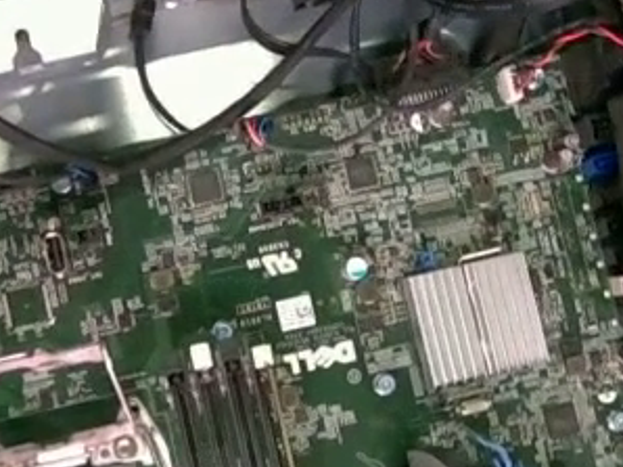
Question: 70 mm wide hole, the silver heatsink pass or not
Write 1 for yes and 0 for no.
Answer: 1

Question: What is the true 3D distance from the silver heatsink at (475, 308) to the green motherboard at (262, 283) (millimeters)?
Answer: 78 mm

